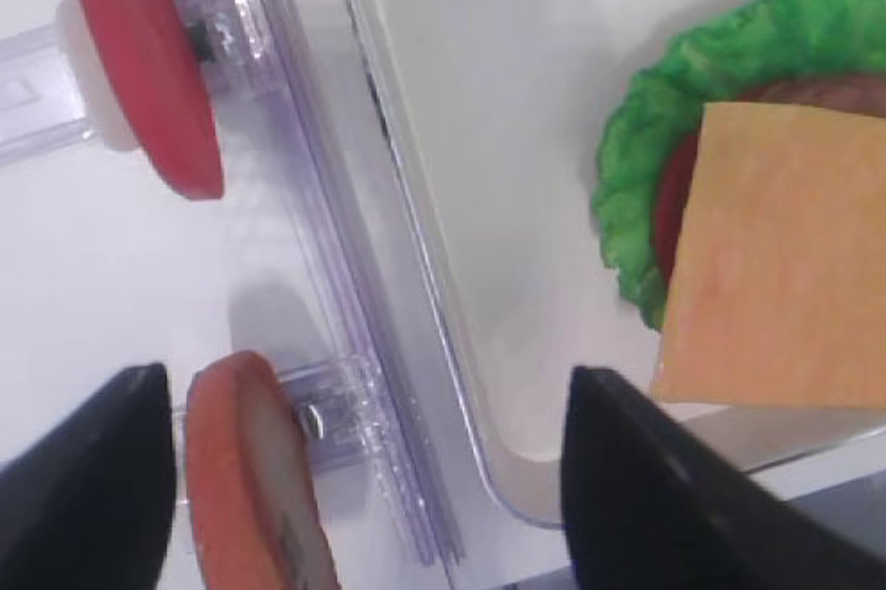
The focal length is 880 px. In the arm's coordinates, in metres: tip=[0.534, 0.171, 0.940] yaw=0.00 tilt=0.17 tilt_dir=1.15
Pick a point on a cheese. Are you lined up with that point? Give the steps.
Cheese: at (802, 289)
Spot straight below the gripper: (328, 178)
Gap right in the picture ≈ 0.131 m
Gap up in the picture ≈ -0.026 m
Picture right, in the arm's axes = (cos(yaw), sin(yaw)) = (cos(0.00), sin(0.00)) = (1.000, 0.000)
Picture up, in the arm's axes = (-sin(yaw), cos(yaw)) = (0.000, 1.000)
Move = gap right × picture right + gap up × picture up = 0.131 × (1.000, 0.000) + (-0.026) × (0.000, 1.000) = (0.131, -0.026) m
Target = tip + move = (0.534, 0.171) + (0.131, -0.026) = (0.665, 0.145) m
Distance to move = √(0.131² + (-0.026)²) = 0.134 m
Lined up (within 0.02 m)? 0.134 ≥ 0.02, so no
